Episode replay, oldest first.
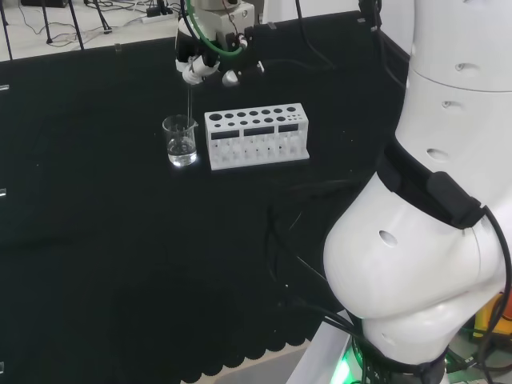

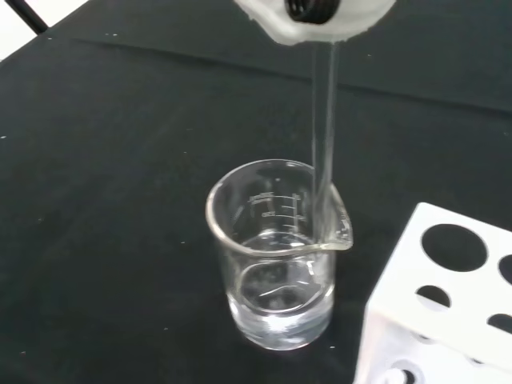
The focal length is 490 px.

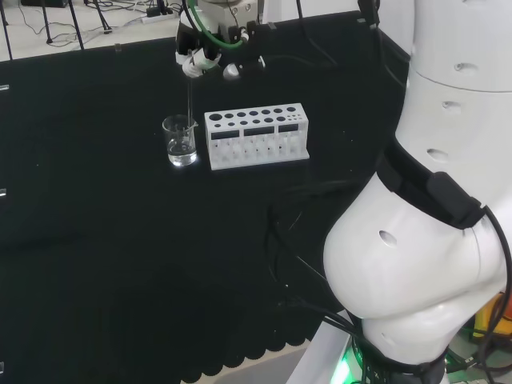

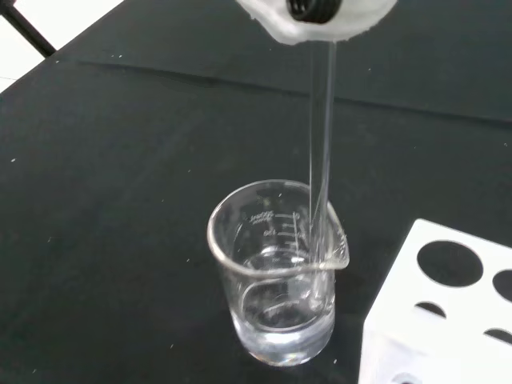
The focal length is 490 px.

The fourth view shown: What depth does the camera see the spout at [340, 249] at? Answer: 24.5 cm
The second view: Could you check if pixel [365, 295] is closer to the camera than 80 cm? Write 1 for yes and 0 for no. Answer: 1
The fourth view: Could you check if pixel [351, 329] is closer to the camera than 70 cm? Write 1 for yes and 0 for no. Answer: 1
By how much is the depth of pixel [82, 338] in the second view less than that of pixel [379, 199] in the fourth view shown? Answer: 7.7 cm
